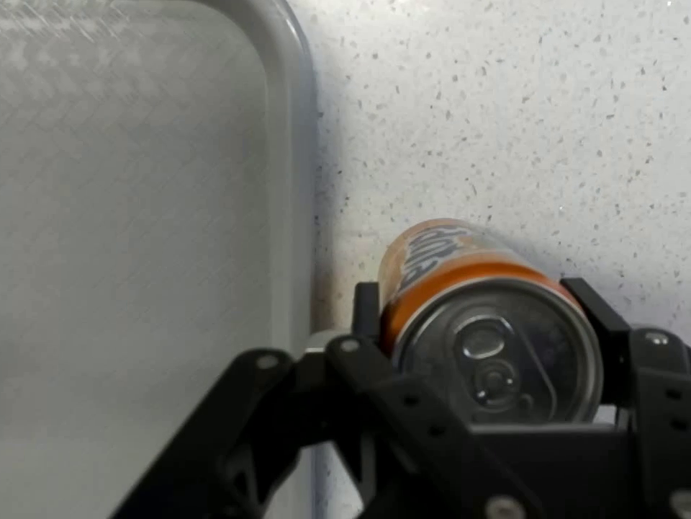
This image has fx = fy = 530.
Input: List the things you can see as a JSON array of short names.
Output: ["gray tray", "orange can", "black gripper", "speckled white surface"]
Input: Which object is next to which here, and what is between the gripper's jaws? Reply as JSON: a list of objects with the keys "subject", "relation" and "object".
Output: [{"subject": "can", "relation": "next to", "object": "tray"}, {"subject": "can", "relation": "between", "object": "gripper jaws"}]
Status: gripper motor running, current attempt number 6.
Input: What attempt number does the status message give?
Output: The status message gives attempt number 6.
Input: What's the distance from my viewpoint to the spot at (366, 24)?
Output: It's roughly 21.5 cm from the lens.
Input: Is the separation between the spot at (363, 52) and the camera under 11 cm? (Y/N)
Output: N
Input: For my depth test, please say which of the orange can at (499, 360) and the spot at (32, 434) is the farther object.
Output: The farther one is the spot at (32, 434).
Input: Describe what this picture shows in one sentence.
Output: A black gripper has its jaws around an orange drink can on a speckled white surface, beside a gray tray.
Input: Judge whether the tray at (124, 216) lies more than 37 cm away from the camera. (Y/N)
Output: N
